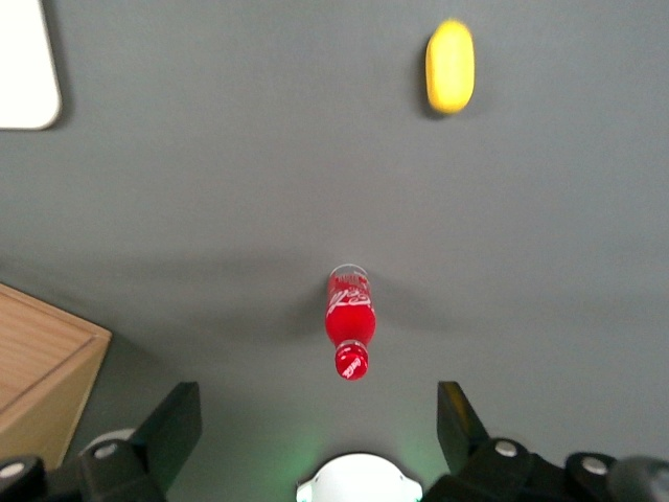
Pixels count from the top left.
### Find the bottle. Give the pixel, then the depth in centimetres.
(x=350, y=326), 36 centimetres

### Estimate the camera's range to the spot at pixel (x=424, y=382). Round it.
About 55 centimetres.

